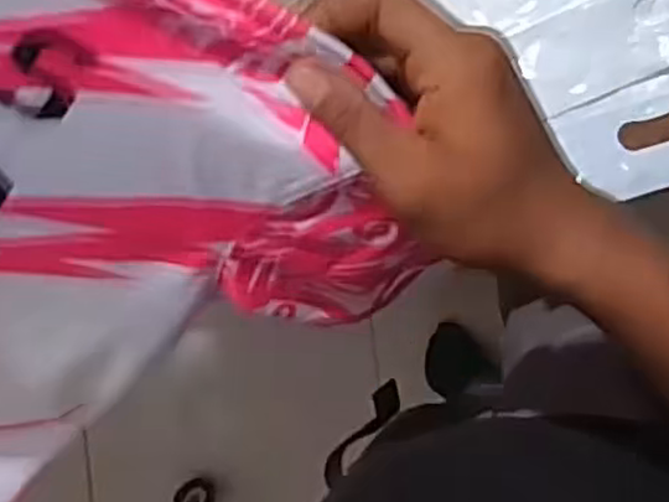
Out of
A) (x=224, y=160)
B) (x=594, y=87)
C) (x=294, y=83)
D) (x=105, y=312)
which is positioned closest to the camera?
(x=294, y=83)

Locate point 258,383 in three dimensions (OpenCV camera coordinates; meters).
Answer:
(-0.120, 0.229, 1.588)

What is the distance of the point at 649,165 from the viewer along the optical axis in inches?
26.00

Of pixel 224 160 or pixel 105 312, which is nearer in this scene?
pixel 224 160

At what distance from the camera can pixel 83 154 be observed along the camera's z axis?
15.34 inches

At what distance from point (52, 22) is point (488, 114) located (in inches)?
6.38

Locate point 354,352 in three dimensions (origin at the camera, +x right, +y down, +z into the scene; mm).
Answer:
(44, 171, 1509)

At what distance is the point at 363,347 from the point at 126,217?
3.644ft

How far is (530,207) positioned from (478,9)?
15.89 inches

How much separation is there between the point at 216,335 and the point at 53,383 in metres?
1.011

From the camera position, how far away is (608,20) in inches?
25.82

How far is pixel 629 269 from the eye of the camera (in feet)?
1.066

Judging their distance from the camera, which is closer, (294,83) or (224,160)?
(294,83)

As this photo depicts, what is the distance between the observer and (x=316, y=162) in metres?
0.357

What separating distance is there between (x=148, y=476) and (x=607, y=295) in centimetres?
138.8

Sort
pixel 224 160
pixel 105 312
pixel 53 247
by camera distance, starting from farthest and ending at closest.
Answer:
1. pixel 105 312
2. pixel 53 247
3. pixel 224 160

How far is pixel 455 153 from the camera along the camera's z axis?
0.310 m

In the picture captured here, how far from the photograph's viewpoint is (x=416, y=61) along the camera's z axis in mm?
315

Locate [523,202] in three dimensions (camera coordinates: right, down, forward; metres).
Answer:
(0.072, -0.018, 0.318)

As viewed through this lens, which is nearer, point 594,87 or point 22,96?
point 22,96

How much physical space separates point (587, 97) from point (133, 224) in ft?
1.312

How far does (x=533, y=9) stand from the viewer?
26.21 inches

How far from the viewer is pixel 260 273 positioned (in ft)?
1.488
